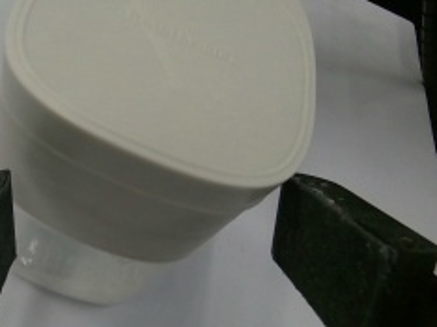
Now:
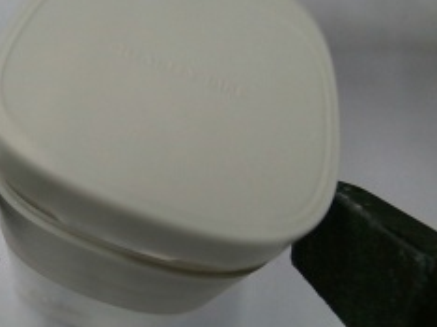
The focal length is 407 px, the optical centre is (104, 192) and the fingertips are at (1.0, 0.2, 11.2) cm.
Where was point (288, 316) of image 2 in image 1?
[249, 301]
